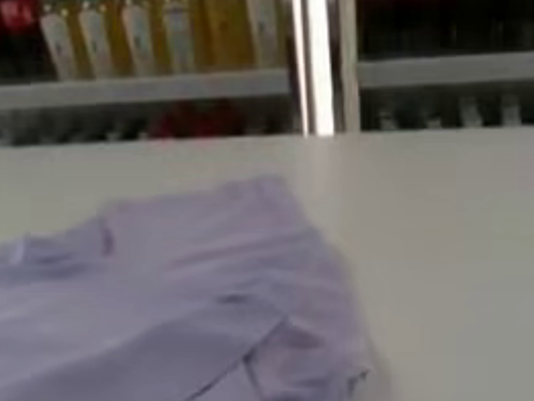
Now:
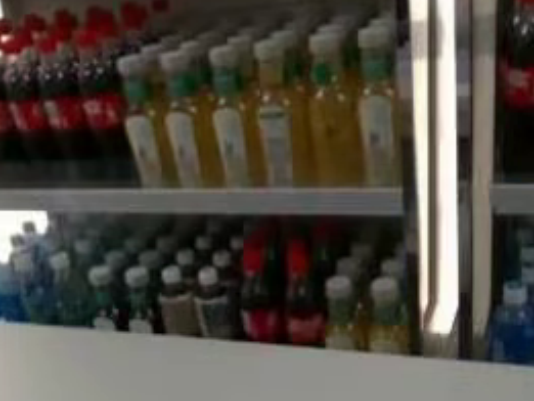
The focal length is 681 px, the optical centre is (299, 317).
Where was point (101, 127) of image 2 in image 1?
[18, 27]
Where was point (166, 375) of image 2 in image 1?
[145, 159]
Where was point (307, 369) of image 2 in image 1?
[242, 147]
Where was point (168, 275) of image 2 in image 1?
hidden
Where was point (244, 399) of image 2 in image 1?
[204, 163]
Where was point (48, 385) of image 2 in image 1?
[59, 173]
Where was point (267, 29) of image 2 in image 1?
out of view
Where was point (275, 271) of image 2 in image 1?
hidden
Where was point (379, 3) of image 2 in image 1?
out of view
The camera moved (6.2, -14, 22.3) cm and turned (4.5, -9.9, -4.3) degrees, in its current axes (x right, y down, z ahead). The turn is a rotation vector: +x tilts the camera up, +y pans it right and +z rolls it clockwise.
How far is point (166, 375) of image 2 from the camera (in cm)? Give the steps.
Same point in image 1: (145, 159)
Lens distortion: small
Corrected for the turn = (145, 159) rotated by (-4.5, 9.9, 4.3) degrees = (276, 211)
Parallax in y = 211 − 375 = -164 px
Pixels from centre = 211 − 317 = -106 px
Depth = (focal length × move down − pixels from centre × move ahead) ÷ parallax = (681 × (-14) − (-106) × 22.3) ÷ (-164) = (-9534 − (-2363.8)) ÷ (-164) = -7170.2 ÷ (-164) = 43.7 cm
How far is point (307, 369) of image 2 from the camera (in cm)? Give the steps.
Same point in image 1: (242, 147)
Lens distortion: small
Corrected for the turn = (242, 147) rotated by (-4.5, 9.9, 4.3) degrees = (371, 203)
Parallax in y = 203 − 369 = -166 px
Pixels from centre = 203 − 317 = -114 px
Depth = (focal length × move down − pixels from centre × move ahead) ÷ parallax = (681 × (-14) − (-114) × 22.3) ÷ (-166) = (-9534 − (-2542.2)) ÷ (-166) = -6991.8 ÷ (-166) = 42.1 cm
